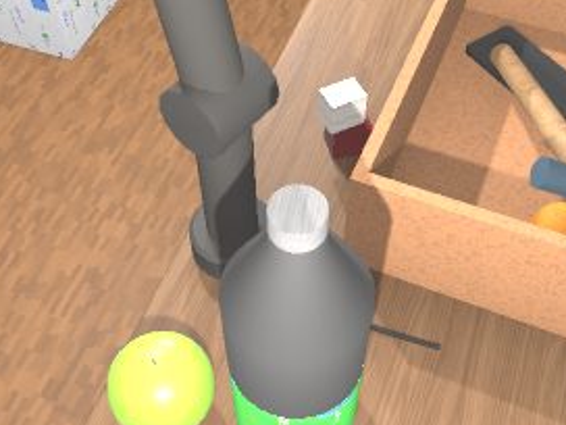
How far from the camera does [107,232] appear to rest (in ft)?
5.381

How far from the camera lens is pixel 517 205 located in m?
0.753

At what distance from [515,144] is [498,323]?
8.28 inches

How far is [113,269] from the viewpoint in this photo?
5.201ft

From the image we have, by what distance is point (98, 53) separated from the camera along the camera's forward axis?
77.40 inches

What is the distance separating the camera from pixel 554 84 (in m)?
0.838

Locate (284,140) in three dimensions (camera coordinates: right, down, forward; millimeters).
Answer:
(1, -75, 808)

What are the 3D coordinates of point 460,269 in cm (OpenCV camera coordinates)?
(15.1, 4.9, 66.0)

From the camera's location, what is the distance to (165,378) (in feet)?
1.878

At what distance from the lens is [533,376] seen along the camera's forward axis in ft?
2.142

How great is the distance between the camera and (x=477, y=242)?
62.2cm
